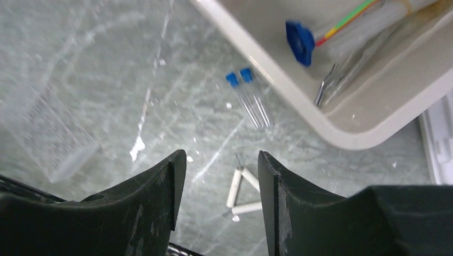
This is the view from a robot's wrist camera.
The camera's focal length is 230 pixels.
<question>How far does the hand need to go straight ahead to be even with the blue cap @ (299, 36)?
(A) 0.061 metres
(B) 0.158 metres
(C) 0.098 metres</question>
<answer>B</answer>
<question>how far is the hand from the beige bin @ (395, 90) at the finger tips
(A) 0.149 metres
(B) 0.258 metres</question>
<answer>A</answer>
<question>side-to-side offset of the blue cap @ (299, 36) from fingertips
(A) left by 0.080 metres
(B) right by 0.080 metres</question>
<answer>B</answer>
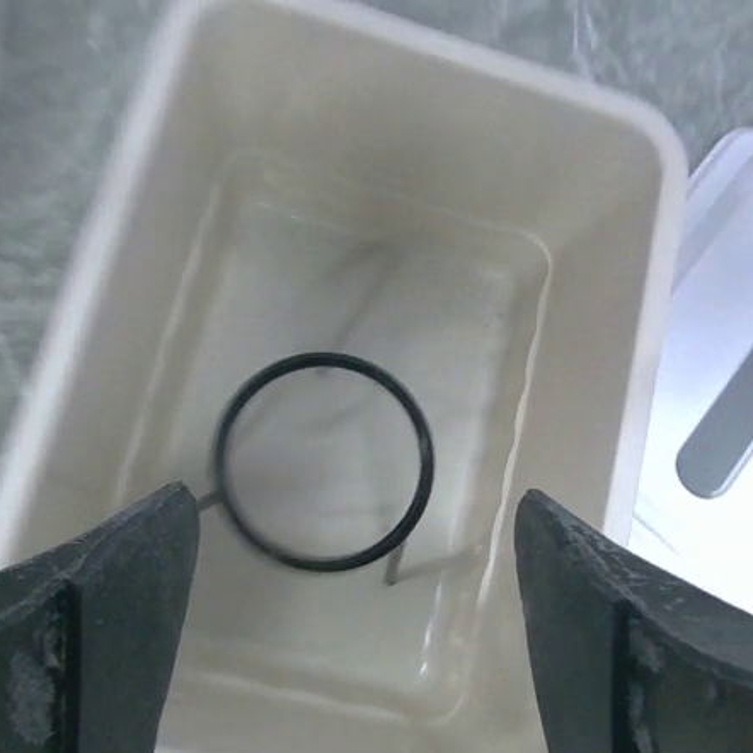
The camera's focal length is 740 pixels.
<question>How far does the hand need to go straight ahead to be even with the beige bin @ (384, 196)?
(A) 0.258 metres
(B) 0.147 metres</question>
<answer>A</answer>
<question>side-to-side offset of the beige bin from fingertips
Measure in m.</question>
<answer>Right by 0.003 metres</answer>
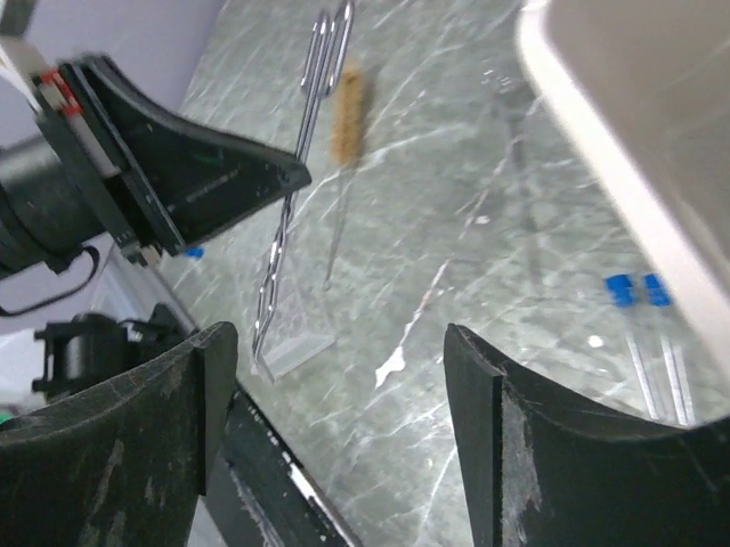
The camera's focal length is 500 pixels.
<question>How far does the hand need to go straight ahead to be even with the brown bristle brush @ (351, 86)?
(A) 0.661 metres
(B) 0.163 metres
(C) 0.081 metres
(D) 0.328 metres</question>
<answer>D</answer>
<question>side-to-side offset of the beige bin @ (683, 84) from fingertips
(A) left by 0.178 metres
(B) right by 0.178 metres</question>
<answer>B</answer>
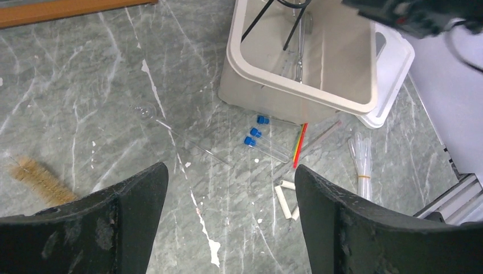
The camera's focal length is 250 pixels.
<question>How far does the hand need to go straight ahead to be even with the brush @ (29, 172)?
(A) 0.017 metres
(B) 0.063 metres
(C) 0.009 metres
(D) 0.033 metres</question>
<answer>B</answer>
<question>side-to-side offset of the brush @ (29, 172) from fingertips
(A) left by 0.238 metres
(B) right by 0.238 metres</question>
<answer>A</answer>
